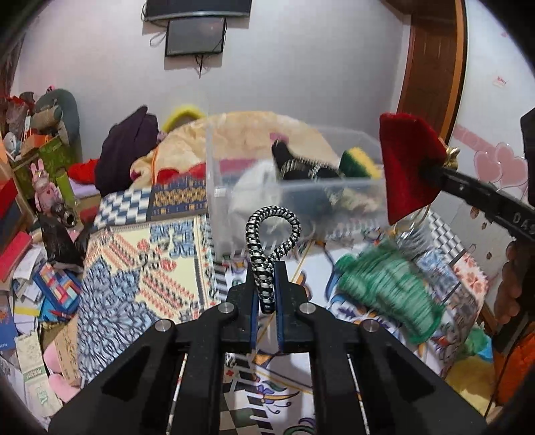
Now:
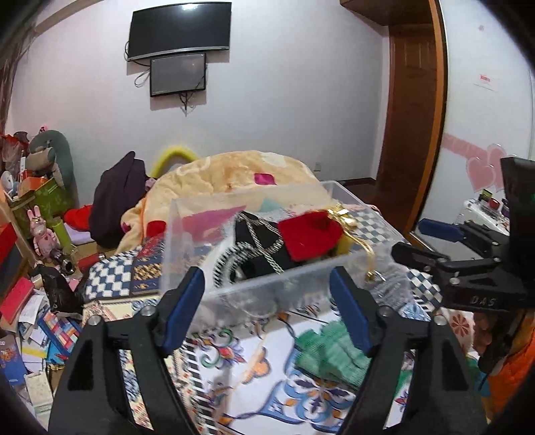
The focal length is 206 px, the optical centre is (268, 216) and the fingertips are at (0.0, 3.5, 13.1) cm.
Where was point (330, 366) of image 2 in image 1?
[376, 288]
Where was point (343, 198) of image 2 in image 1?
[370, 149]
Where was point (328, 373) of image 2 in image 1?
[374, 296]
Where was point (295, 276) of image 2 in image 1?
[338, 186]
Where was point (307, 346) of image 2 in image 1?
[350, 268]
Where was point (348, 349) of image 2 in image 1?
[392, 271]
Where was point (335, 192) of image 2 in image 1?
[362, 144]
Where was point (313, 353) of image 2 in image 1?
[356, 276]
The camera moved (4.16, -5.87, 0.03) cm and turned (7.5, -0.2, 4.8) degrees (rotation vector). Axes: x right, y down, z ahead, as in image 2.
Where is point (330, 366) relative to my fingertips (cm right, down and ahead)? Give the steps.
In image 1: (376, 288)
Lens distortion: significant, but it mostly cancels in the depth
Without the rotation = (376, 288) rotated by (-7.5, 0.2, -4.8) degrees = (390, 310)
Parallax in x = 390 - 330 = 60 px
Pixels from centre = 390 - 268 = 122 px
Depth = (focal length × move right - pixels from centre × move ahead) / parallax = (206 × 4.16 - 122 × 0.03) / 60 = (856.96 - 3.66) / 60 = 853.3 / 60 = 14.2 cm
Right of the camera ≈ 5.6 cm
Down from the camera ≈ 13.5 cm
Offset = (right, down, depth) - fingertips = (5.6, 13.5, 14.2) - (0.0, 3.5, 13.1) = (5.6, 10.0, 1.1) cm
Between the fingers? no
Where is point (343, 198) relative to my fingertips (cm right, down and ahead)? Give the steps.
In image 1: (370, 149)
Lens distortion: too large to triangulate
Estimated depth ≈ 30.5 cm
Right of the camera ≈ 11.8 cm
Down from the camera ≈ -2.7 cm
Offset = (right, down, depth) - fingertips = (11.8, -2.7, 30.5) - (0.0, 3.5, 13.1) = (11.8, -6.2, 17.4) cm
Between the fingers? no
